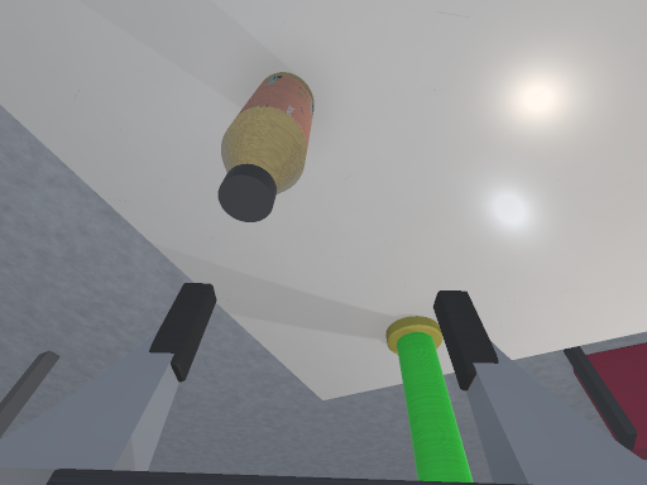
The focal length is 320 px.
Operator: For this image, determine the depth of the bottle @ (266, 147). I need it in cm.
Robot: 18.7
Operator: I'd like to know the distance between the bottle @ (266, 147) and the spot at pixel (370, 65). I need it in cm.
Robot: 16.5
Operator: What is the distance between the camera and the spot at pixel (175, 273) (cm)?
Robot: 135.2
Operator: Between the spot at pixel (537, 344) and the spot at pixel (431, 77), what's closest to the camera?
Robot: spot at pixel (431, 77)
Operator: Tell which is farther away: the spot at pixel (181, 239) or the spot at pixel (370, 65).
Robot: spot at pixel (181, 239)
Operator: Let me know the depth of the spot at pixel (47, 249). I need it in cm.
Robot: 128.6
